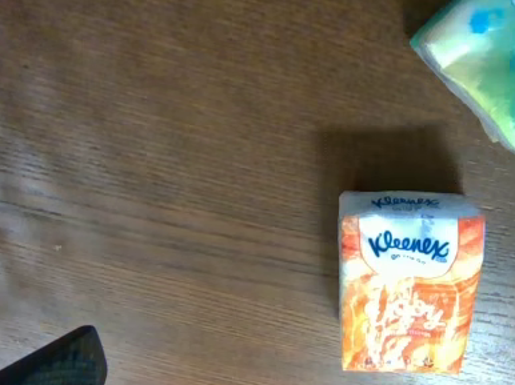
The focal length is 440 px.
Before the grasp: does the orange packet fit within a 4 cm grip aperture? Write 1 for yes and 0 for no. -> 0
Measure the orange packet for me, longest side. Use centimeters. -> 7.4 cm
